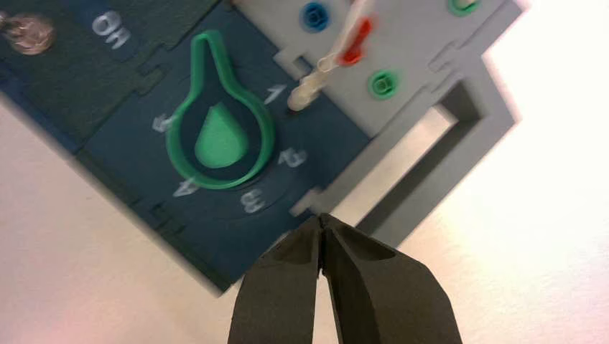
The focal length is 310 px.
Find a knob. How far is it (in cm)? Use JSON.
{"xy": [219, 140], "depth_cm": 13.9}
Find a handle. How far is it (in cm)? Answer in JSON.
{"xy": [403, 159], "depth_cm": 22.6}
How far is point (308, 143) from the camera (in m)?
0.143
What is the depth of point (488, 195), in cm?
23.2
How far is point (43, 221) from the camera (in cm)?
22.2
